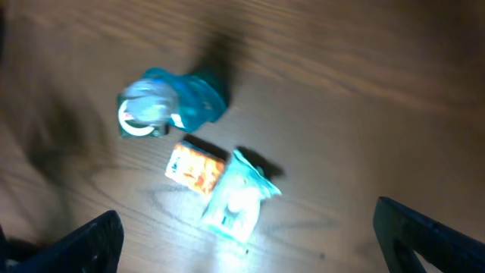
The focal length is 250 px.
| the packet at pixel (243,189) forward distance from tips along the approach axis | 21.1 cm |
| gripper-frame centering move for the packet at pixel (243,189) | 0.3 cm right, 14.0 cm down |
